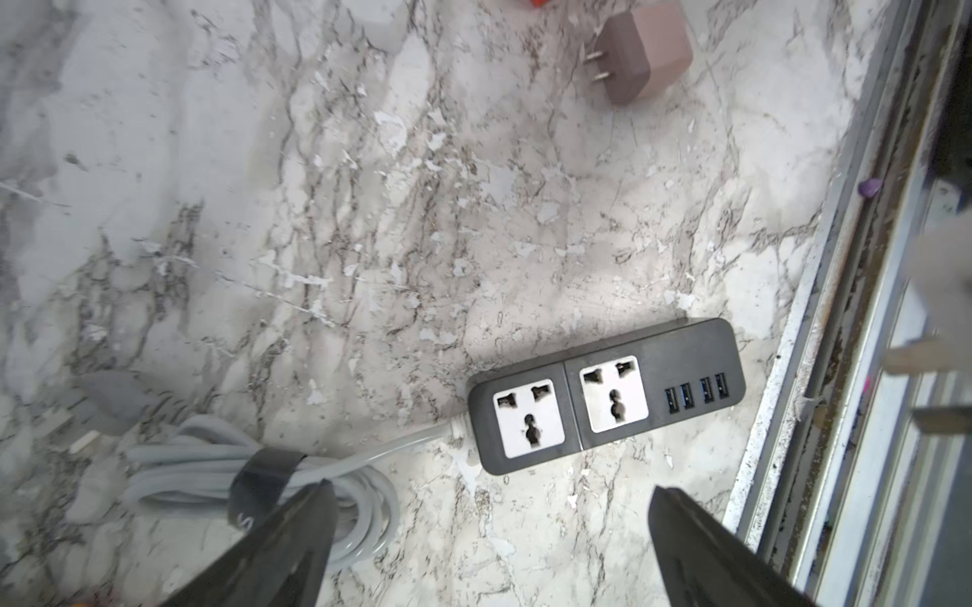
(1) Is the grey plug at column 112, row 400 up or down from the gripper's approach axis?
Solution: Shift down.
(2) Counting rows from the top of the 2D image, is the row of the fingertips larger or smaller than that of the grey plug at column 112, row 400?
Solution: The row number is larger for the fingertips.
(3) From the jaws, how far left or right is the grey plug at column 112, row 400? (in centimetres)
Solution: Maybe 21.5 centimetres to the left.
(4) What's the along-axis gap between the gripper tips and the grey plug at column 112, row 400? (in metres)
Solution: The grey plug at column 112, row 400: 0.089 metres.
